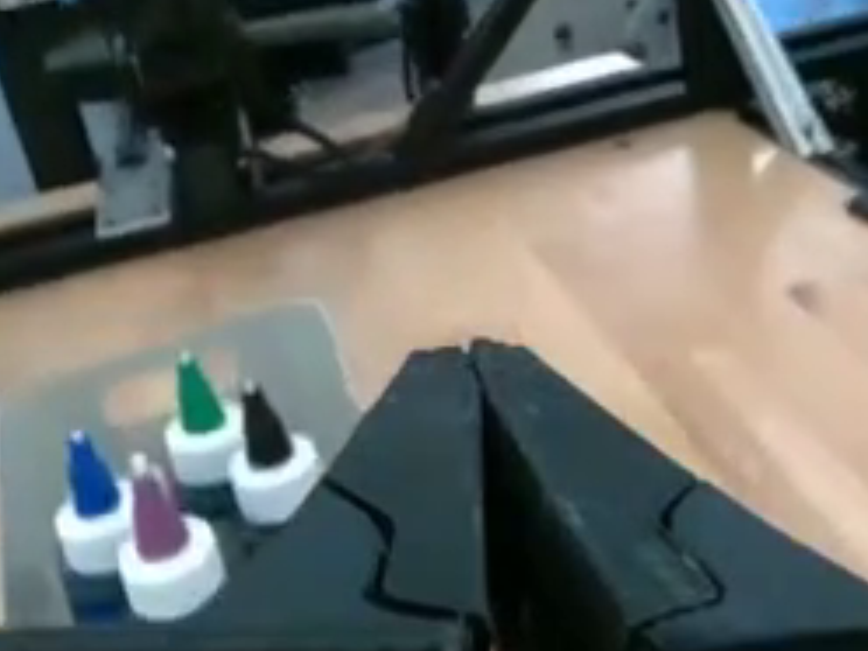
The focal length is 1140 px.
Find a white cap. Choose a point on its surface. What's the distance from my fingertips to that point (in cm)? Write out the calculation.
Where the fingertips would meet: at (456, 374), depth: about 11.0 cm
White cap: at (152, 579), depth: about 30.8 cm
Forward = object depth - fingertip depth = 30.8 - 11.0 = 19.8 cm
Right of the fingertips: about -6.4 cm
Down from the fingertips: about 9.1 cm
Distance = sqrt(forward^2 + right^2 + down^2) = sqrt(19.8^2 + (-6.4)^2 + 9.1^2) = 22.7 cm
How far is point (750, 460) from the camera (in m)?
0.452
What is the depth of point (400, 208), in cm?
75.4
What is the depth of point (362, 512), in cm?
7.0
